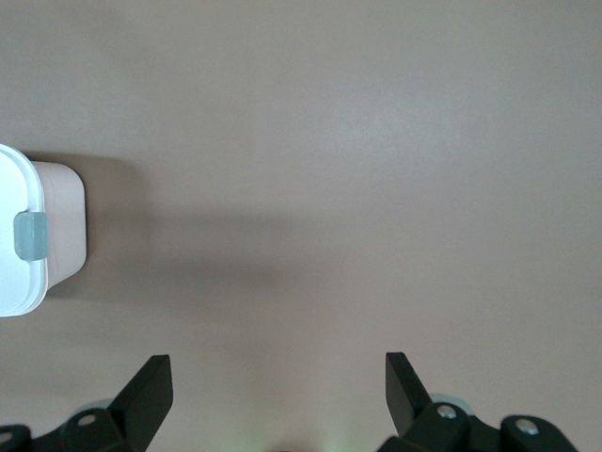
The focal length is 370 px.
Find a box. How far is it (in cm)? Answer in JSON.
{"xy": [23, 235], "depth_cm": 40.9}
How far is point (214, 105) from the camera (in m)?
0.589
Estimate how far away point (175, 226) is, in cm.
62.8
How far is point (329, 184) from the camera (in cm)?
60.0
